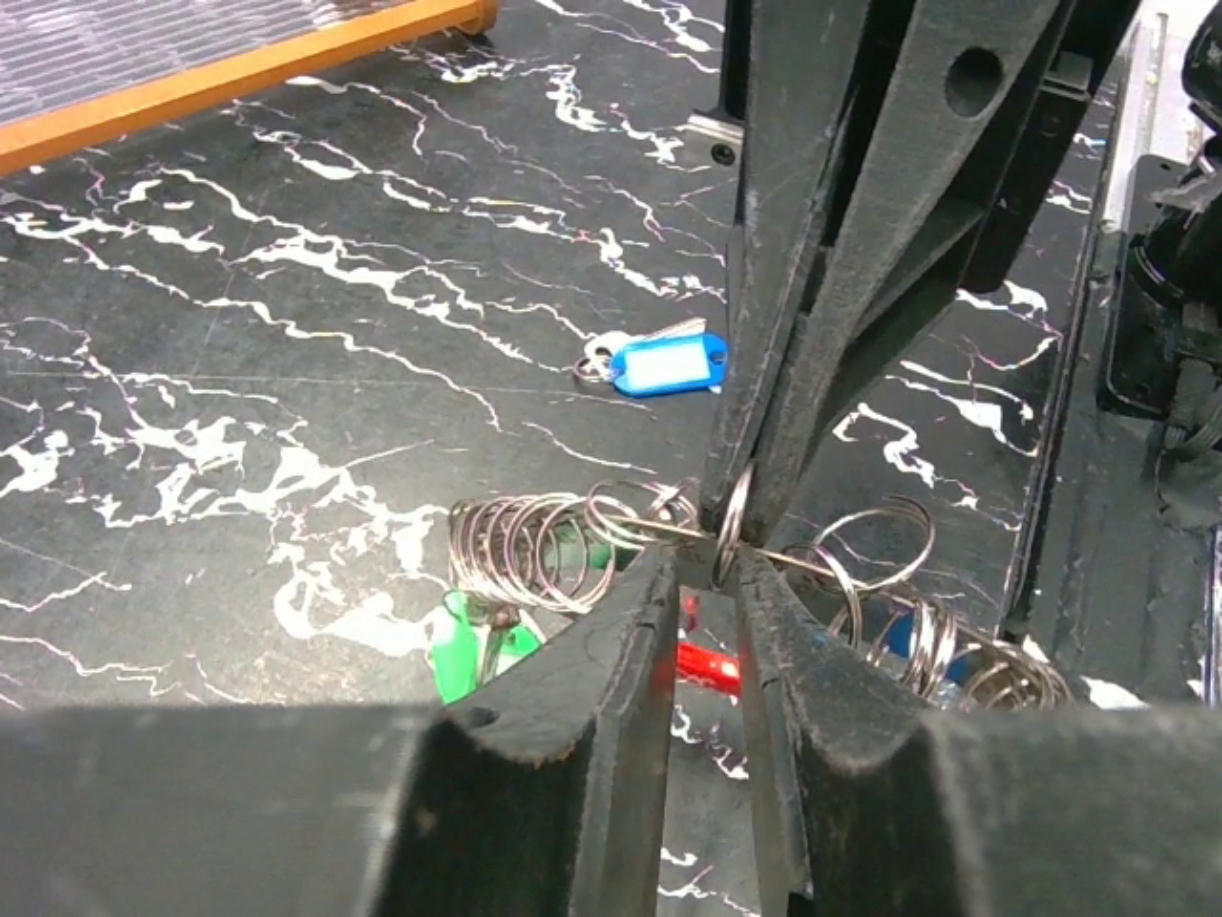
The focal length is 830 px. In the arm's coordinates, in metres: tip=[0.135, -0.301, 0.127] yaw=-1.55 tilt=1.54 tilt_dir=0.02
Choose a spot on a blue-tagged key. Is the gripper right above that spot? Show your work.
Blue-tagged key: at (680, 363)
Going straight down, the gripper lands at: (705, 564)
Offset right in the image ≈ -0.001 m
Offset up in the image ≈ 0.153 m
Image right, in the arm's axes = (cos(yaw), sin(yaw)) = (cos(-1.55), sin(-1.55)) = (0.021, -1.000)
Image up, in the arm's axes = (-sin(yaw), cos(yaw)) = (1.000, 0.021)
Move = offset right × image right + offset up × image up = -0.001 × (0.021, -1.000) + 0.153 × (1.000, 0.021) = (0.153, 0.004) m
Target = tip + move = (0.135, -0.301) + (0.153, 0.004) = (0.288, -0.297) m
Length of the move = √(0.153² + 0.004²) = 0.153 m
Lined up (within 0.02 m)? 0.153 ≥ 0.02, so no
